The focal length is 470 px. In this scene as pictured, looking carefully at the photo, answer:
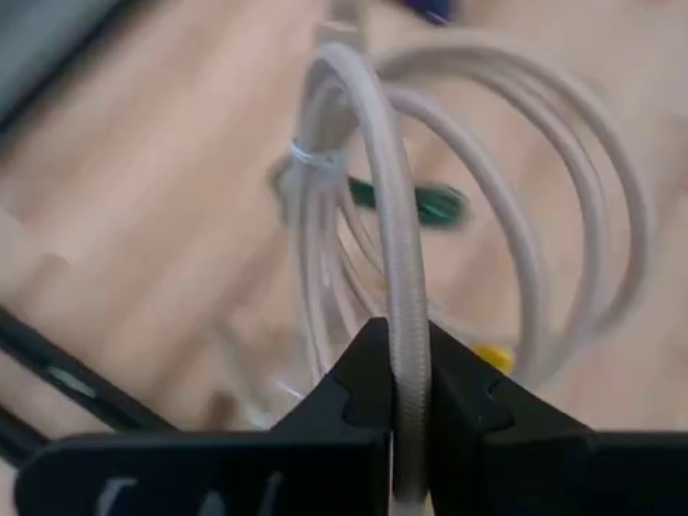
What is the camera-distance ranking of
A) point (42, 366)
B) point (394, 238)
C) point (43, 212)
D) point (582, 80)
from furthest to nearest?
1. point (582, 80)
2. point (43, 212)
3. point (42, 366)
4. point (394, 238)

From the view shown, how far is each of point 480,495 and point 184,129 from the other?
1.379ft

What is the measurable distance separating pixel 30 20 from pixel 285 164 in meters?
0.267

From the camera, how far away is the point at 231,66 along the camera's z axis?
1.435ft

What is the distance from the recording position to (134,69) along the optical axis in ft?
1.421

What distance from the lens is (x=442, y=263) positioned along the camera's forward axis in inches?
15.64

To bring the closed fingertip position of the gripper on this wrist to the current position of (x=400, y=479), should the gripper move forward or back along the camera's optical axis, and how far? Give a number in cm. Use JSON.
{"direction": "back", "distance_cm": 2.7}

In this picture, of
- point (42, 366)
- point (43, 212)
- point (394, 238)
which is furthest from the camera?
point (43, 212)

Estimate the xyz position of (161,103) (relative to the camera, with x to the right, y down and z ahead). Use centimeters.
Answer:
(-16.5, -13.9, 42.6)

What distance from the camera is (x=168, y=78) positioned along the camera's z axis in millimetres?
432

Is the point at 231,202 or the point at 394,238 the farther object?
the point at 231,202

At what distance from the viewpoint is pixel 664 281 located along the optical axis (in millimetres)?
400

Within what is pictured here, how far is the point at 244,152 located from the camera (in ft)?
1.366

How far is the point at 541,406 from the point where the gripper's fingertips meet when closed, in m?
0.047

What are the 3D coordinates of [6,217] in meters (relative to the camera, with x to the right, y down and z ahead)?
(-0.282, -0.034, 0.395)

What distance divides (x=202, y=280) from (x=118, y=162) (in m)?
0.131

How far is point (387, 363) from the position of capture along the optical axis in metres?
0.081

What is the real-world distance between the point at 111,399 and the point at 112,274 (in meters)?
0.101

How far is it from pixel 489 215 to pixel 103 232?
0.331m

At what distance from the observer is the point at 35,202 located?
39.9 centimetres

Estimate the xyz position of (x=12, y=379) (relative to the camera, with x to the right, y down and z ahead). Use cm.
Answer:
(-25.2, 9.2, 35.7)

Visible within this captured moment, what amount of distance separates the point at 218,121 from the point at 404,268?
385mm

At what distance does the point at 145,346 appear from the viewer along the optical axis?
373 millimetres

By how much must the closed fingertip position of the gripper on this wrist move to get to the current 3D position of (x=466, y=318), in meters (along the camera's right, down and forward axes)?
(0.089, 0.031, 0.277)

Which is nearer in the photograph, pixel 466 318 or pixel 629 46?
pixel 466 318

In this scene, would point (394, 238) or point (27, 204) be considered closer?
point (394, 238)

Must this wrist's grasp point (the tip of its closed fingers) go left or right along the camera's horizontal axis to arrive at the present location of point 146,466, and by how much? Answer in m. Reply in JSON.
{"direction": "left", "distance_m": 0.029}
